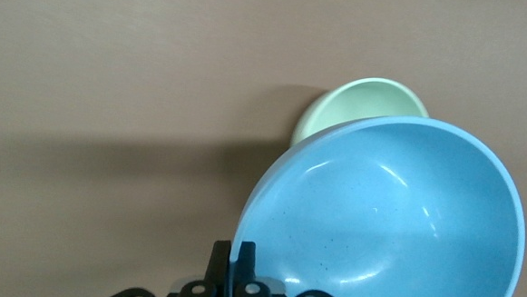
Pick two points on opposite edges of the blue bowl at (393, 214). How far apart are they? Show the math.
Real size ≈ 12.1 cm
Edges: (266, 174), (521, 265)
Size in pixels = √((521 - 266)² + (265 - 174)²) = 271 px
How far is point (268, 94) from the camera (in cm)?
30.8
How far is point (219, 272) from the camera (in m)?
0.133
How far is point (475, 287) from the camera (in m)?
0.166
